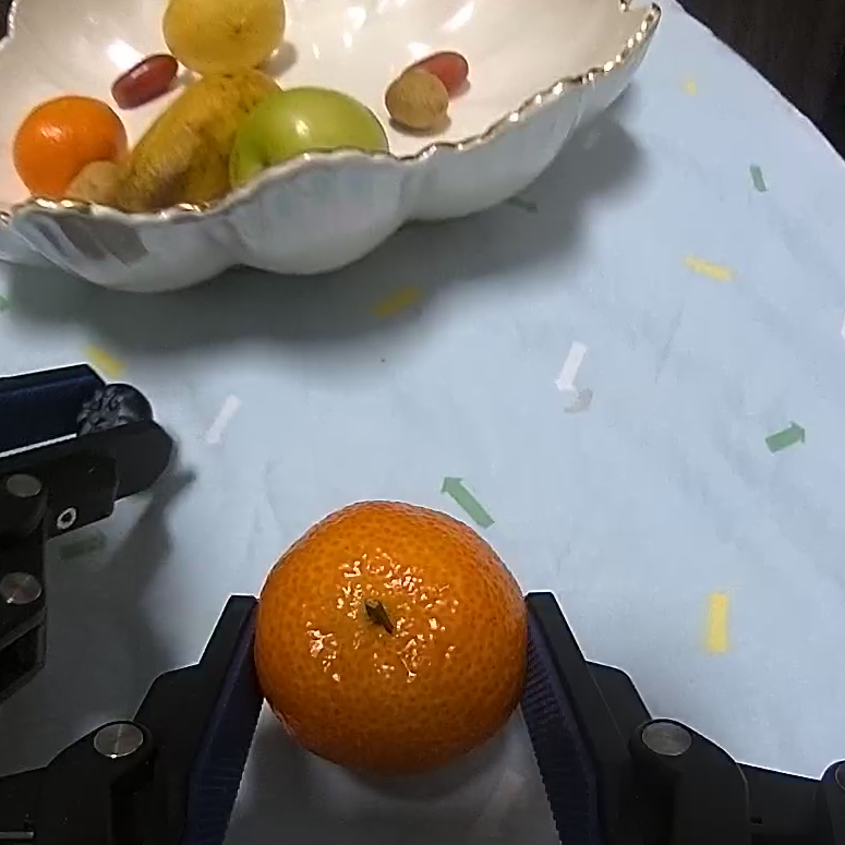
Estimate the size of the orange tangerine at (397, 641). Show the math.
True span ≈ 4.2 cm
Endpoints: (254, 641), (527, 641)
Span in pixels = 527 - 254 = 273 px
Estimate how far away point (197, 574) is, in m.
0.159
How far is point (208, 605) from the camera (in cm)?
15.4
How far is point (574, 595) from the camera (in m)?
0.147
